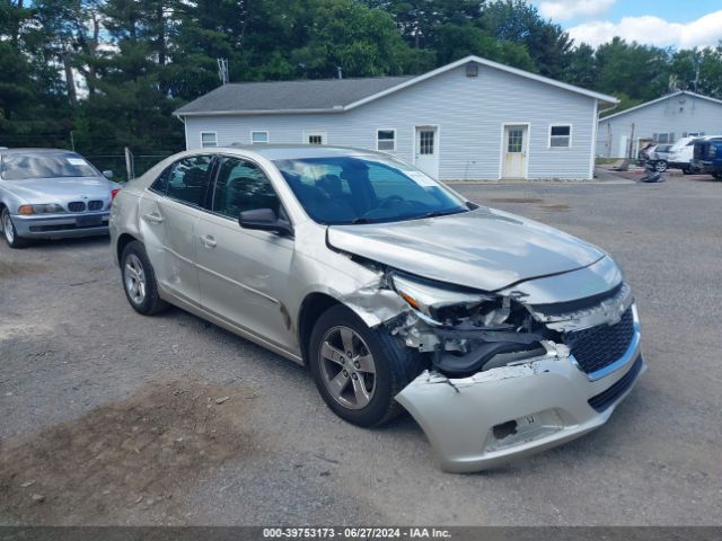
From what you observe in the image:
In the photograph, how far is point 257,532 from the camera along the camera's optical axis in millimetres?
2658

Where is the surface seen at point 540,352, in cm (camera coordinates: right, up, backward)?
(92, -42, -300)

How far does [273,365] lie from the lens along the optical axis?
449cm

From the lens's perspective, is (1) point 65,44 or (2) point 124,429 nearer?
(2) point 124,429

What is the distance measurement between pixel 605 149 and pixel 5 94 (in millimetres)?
40178

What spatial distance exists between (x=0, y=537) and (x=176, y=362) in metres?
2.02

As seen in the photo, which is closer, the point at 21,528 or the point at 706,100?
the point at 21,528

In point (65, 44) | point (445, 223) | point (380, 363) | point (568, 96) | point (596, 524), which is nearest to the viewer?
point (596, 524)

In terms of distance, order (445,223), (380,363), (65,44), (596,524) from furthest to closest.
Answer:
(65,44)
(445,223)
(380,363)
(596,524)

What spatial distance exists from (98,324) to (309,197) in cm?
280

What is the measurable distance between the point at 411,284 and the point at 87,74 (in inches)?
1425

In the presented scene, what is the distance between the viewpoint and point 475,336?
3.03 meters

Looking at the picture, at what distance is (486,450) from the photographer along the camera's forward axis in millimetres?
2908

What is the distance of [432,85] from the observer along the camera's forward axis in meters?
24.5

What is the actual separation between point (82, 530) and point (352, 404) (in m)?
1.53

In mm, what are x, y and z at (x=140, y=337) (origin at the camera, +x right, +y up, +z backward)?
(-1954, -595, -5164)

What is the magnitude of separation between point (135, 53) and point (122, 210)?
29.9 meters

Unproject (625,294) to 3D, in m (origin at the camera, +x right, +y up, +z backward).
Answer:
(1.59, -0.15, -3.51)

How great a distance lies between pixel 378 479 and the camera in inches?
120

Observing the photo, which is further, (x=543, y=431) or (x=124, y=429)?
(x=124, y=429)

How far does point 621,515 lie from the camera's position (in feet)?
8.92

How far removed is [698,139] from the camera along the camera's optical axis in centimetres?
2458

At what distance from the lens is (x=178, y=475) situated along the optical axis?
3.09 meters
